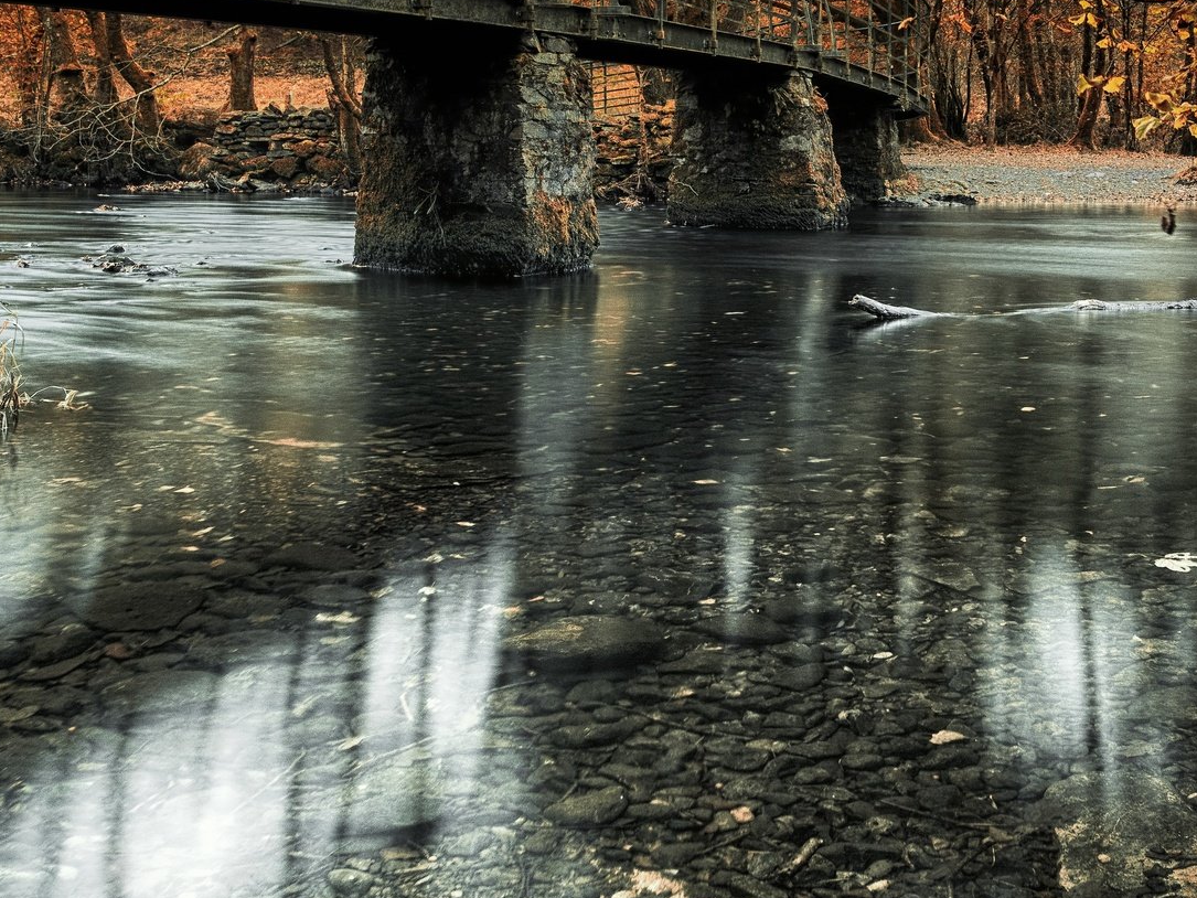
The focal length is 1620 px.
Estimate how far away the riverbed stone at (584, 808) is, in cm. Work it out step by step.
Opposite edges: (544, 816), (626, 797)
Real size ≈ 20.4 cm
Size in the image = √((626 - 544)² + (816 - 797)²) = 84 px
Depth = focal length · real size / size in the image = 1620 · 20.4 / 84 = 393.4 cm
